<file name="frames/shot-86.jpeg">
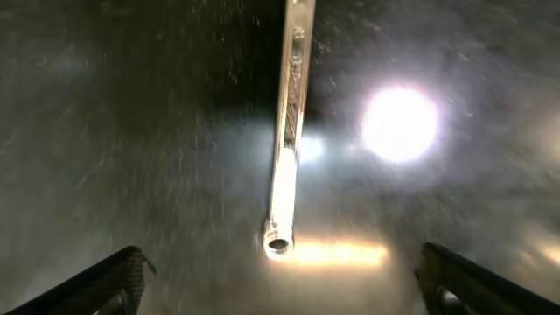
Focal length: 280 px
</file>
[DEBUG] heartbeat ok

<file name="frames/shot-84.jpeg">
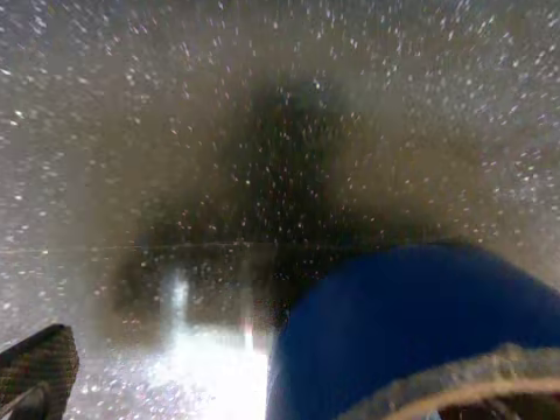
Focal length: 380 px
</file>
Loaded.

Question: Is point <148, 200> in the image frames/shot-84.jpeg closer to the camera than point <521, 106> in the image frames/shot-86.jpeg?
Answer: yes

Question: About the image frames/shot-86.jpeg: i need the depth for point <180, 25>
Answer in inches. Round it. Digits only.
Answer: 5

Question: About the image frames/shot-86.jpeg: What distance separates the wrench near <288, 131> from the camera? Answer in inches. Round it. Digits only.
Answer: 6

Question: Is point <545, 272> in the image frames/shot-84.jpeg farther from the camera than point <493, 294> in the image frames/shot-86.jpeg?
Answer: yes

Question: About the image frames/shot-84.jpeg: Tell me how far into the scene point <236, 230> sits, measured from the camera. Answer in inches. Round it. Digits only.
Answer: 4

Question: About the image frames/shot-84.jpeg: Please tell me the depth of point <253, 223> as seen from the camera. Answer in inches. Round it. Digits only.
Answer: 4

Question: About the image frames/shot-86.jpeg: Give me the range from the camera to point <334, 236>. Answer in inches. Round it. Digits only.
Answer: 7

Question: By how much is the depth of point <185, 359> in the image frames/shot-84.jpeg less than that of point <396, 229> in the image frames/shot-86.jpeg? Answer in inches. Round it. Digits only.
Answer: 2

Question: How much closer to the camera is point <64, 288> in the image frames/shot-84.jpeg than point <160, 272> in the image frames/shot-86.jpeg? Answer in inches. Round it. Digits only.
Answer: 3

